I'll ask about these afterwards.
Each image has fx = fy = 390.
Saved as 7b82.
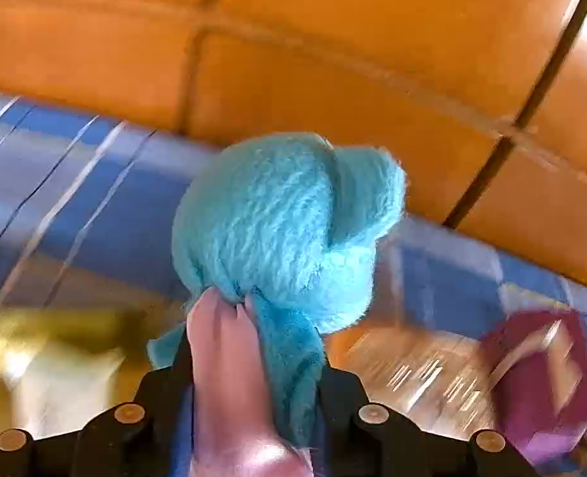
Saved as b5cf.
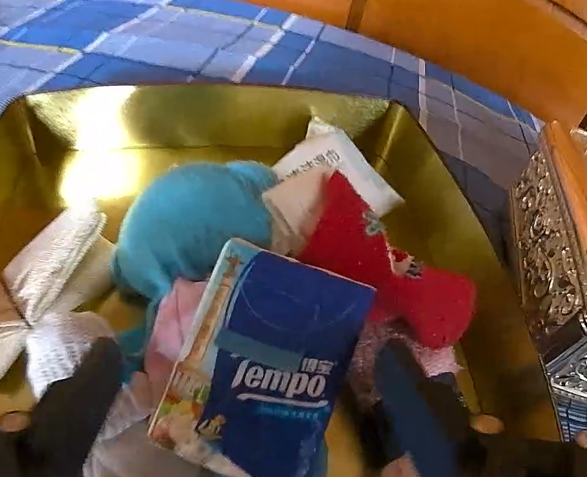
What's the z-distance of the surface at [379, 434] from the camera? 0.157 metres.
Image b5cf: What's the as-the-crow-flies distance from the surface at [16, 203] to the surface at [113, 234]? Best guess: 0.076 metres.
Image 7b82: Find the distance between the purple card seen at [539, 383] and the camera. The camera is 0.217 metres from the purple card seen at [539, 383].
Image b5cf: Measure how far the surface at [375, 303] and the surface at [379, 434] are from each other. They're about 0.062 metres apart.
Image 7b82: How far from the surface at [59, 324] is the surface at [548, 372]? 0.337 metres
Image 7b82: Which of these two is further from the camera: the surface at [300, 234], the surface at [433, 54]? The more distant is the surface at [433, 54].
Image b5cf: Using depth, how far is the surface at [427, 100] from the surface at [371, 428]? About 0.339 metres.
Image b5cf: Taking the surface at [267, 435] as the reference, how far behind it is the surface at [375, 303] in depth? It's 0.041 metres farther away.
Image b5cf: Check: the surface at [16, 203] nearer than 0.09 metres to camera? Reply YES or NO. NO
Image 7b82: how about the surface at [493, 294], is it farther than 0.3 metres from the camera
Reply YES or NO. YES
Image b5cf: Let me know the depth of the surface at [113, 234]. The camera is 0.213 metres from the surface at [113, 234].
